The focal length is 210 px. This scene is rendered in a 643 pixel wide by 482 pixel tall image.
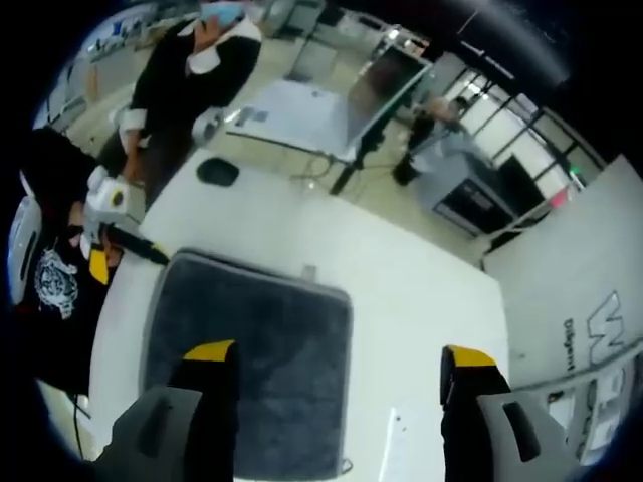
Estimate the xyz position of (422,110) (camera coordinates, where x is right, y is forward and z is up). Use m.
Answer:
(1.196, 2.310, 1.933)

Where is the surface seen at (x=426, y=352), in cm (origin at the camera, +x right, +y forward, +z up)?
(20.6, 41.3, -23.4)

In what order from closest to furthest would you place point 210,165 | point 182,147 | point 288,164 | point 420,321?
point 210,165
point 420,321
point 182,147
point 288,164

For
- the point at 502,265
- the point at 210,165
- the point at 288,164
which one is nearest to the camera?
the point at 210,165

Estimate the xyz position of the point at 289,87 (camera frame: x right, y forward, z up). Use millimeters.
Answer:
(-132, 467, 464)

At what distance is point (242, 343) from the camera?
0.272 metres

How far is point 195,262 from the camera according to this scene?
286 mm

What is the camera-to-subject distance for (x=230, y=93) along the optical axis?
1.857ft

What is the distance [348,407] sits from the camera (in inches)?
11.61

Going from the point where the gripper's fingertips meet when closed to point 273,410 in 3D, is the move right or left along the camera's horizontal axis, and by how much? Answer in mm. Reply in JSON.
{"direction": "left", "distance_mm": 104}

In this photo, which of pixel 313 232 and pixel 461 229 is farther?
pixel 461 229

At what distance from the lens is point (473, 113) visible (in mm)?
3308

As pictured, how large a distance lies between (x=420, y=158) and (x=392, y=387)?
7.434 feet

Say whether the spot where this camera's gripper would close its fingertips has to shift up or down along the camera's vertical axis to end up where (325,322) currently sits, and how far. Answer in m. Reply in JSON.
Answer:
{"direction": "down", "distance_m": 0.066}

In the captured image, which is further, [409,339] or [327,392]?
[409,339]

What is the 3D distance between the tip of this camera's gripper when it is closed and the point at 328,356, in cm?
22.6

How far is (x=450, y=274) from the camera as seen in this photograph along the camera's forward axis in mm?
578

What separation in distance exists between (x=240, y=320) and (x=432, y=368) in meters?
0.418

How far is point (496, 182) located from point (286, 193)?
238.6cm

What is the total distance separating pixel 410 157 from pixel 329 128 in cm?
188.5

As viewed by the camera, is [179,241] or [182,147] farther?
[182,147]

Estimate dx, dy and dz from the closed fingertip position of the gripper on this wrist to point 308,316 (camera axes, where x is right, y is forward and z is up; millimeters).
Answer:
(-56, 209, -54)

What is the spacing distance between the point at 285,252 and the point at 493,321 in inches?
29.61

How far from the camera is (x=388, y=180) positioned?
2.043m

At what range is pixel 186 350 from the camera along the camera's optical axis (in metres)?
0.226

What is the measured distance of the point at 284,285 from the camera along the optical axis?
34.2 cm

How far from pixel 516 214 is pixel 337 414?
2592 mm
